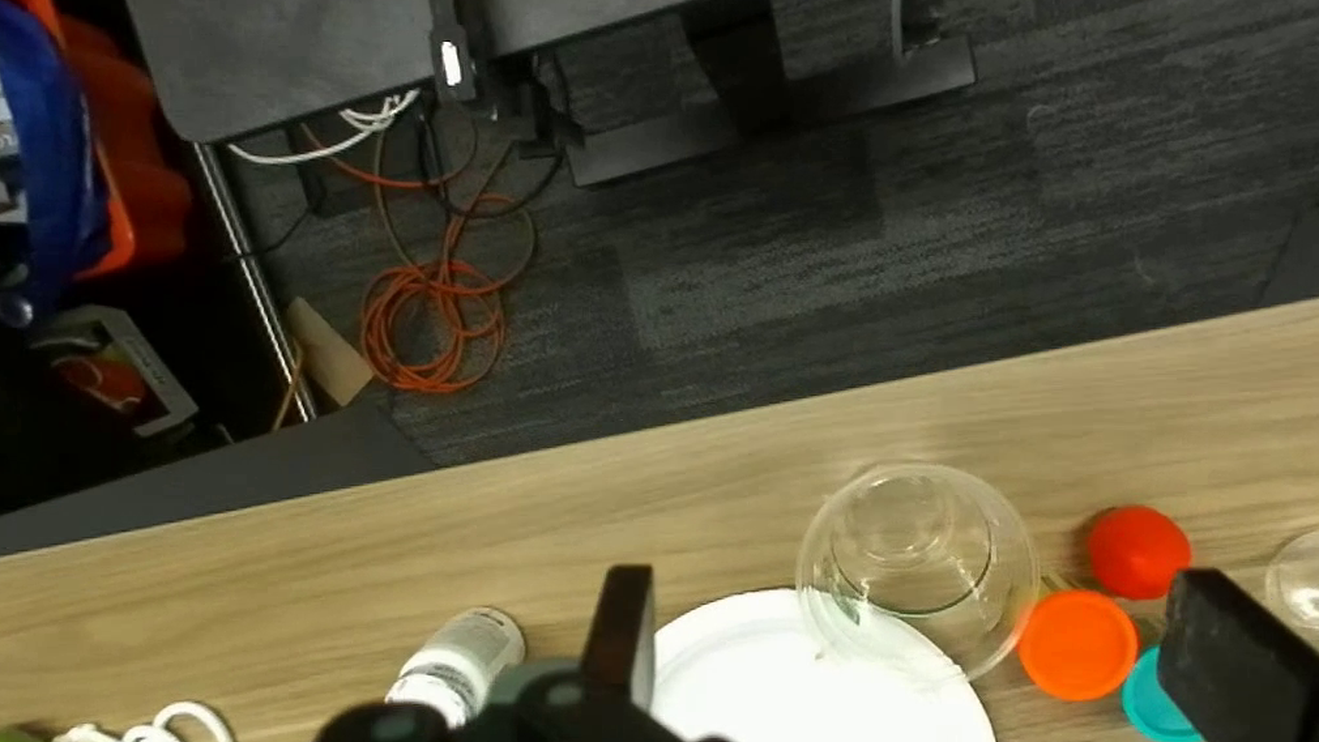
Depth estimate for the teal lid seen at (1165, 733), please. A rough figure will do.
Roughly 17 inches.
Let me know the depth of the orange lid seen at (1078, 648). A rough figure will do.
Roughly 17 inches.
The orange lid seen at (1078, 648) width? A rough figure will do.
Roughly 2 inches.
